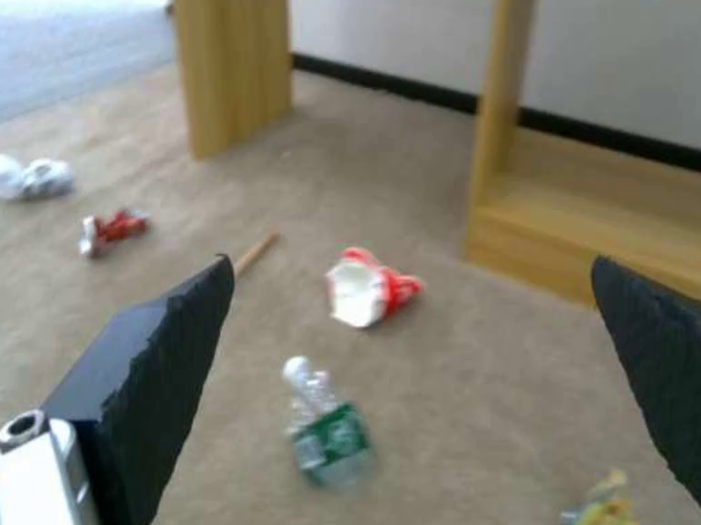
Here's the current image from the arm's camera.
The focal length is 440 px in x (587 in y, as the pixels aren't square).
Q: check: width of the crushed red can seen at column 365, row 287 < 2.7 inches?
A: No.
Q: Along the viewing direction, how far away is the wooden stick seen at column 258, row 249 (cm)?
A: Approximately 80 centimetres.
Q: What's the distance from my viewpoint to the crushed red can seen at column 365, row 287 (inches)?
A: 26 inches.
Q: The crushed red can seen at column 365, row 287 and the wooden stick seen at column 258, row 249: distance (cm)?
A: The distance is about 24 centimetres.
